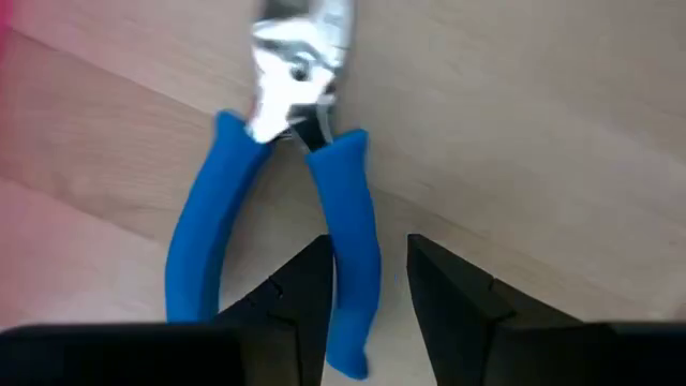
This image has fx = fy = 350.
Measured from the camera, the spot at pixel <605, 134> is 10.7 cm away.
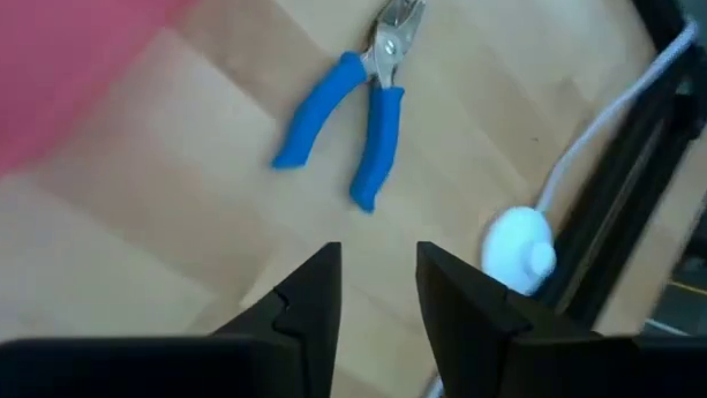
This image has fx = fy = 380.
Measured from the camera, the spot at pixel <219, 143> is 18.9 cm away.
